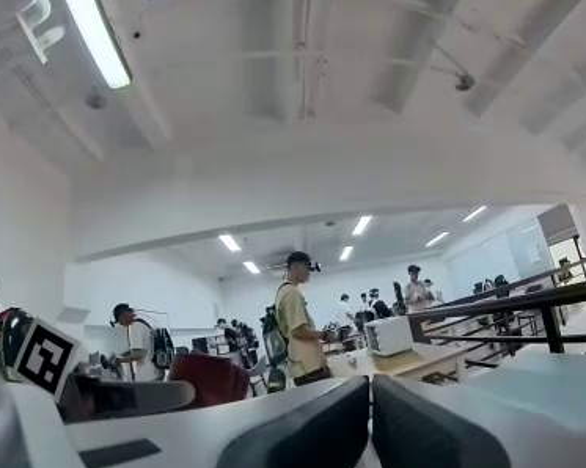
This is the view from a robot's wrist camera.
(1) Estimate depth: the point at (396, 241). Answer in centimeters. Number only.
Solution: 514.3
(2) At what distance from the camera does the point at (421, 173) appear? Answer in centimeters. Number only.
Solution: 255.4
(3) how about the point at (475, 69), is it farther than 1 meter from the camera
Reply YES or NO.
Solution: YES
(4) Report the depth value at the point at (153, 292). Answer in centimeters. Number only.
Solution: 422.2
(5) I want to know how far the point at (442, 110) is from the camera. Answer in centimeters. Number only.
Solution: 292.9
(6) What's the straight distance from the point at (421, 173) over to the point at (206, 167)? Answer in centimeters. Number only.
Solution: 248.3
